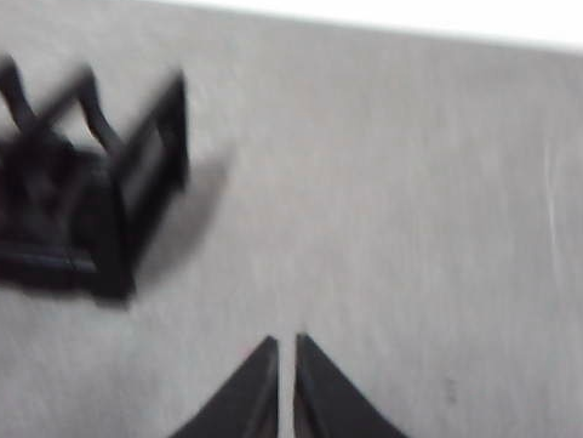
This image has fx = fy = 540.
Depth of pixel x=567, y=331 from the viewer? ~28.1 centimeters
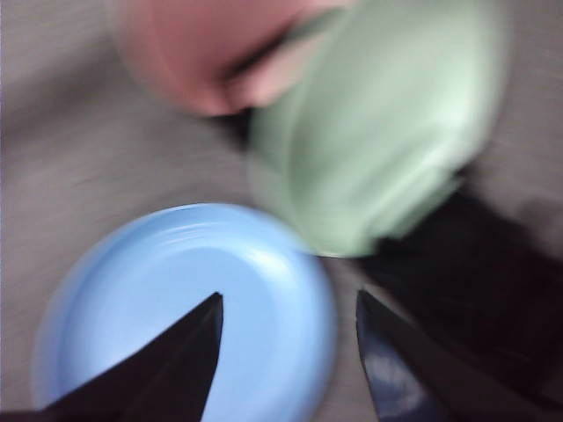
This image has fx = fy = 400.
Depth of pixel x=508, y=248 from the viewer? ~31.6 centimeters
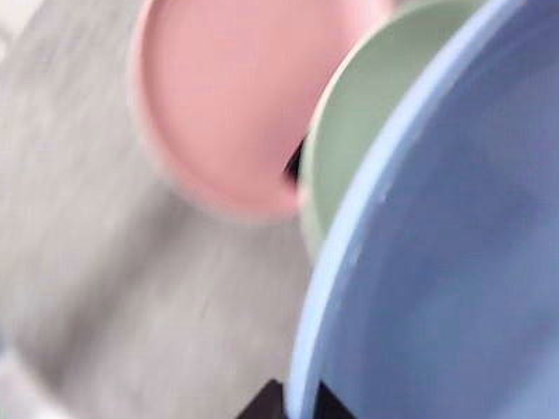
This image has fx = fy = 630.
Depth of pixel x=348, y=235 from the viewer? ~9.7 centimeters
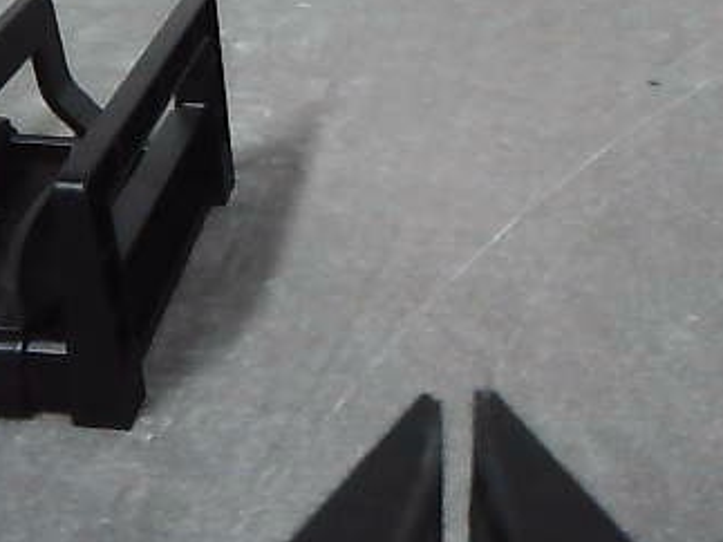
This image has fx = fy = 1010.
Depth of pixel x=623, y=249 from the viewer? ~34.7 centimeters
